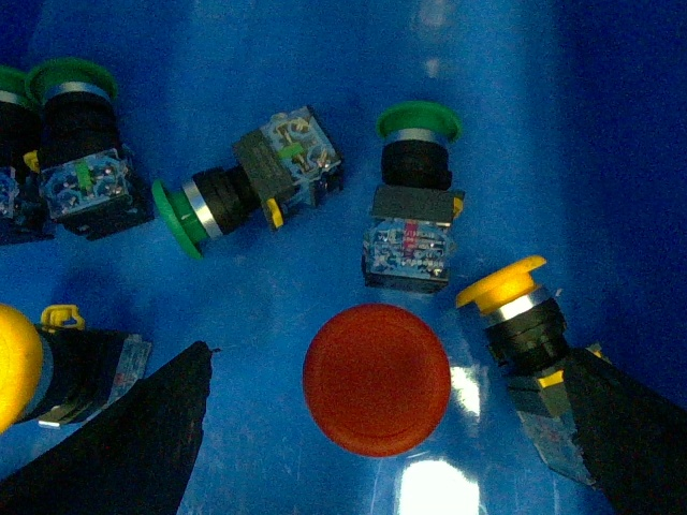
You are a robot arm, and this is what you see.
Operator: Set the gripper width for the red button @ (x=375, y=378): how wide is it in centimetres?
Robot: 3.8
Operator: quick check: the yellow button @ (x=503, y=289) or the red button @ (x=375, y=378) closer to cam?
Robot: red button
